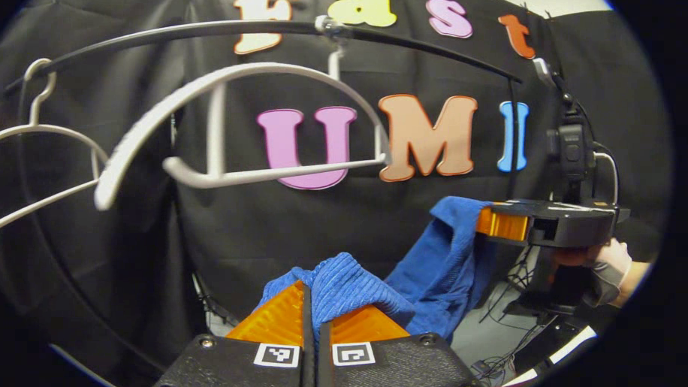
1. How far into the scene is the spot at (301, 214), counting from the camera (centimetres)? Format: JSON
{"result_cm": 74.2}
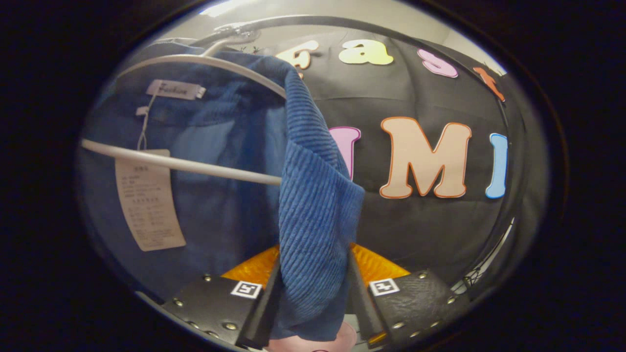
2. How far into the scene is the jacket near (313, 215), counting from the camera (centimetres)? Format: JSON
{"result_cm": 9.3}
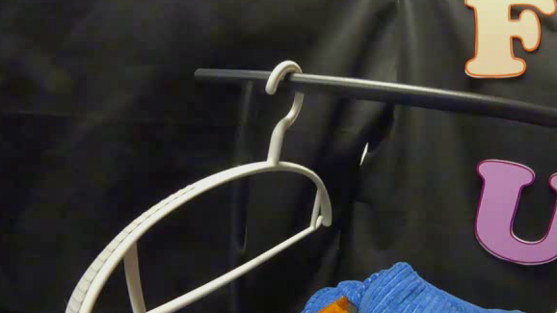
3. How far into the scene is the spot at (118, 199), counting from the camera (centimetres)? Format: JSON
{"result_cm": 39.8}
